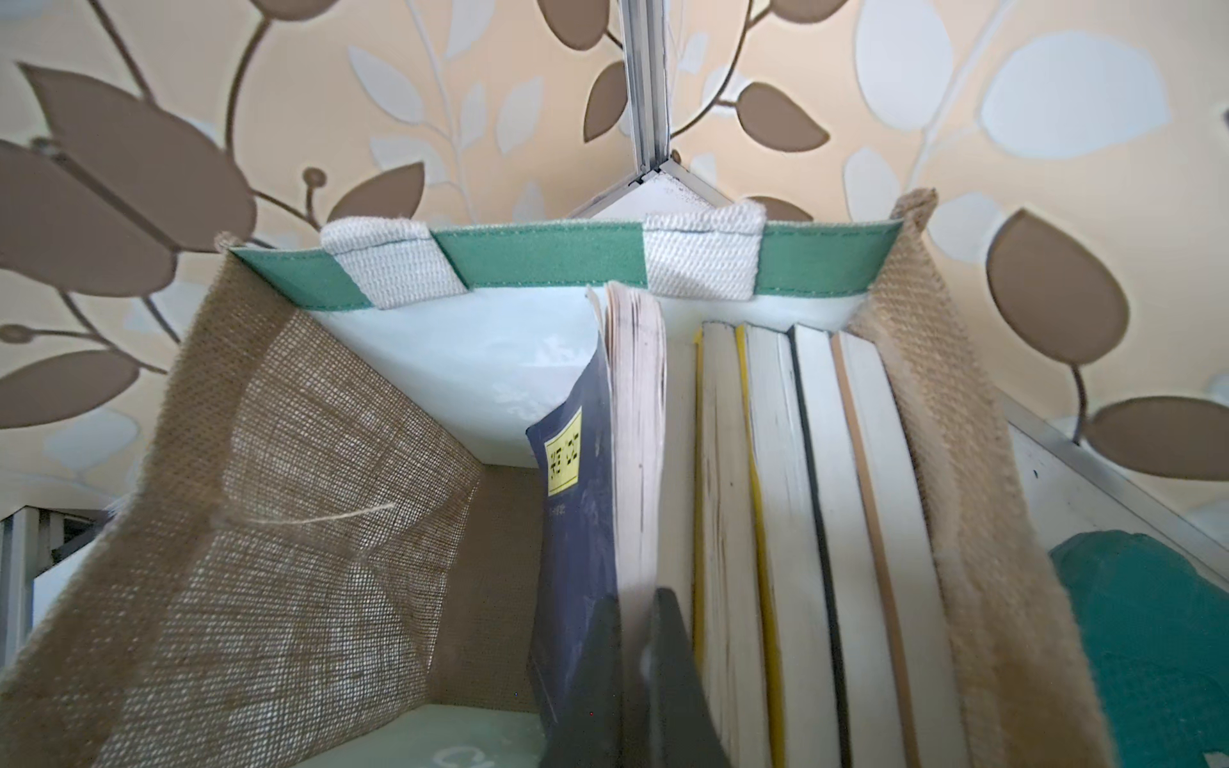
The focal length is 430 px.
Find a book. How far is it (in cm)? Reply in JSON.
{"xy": [868, 705], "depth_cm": 10.7}
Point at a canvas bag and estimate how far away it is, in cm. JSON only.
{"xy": [237, 638], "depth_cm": 16.4}
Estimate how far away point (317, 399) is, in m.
0.194
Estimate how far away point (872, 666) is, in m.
0.111
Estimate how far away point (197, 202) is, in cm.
35.0
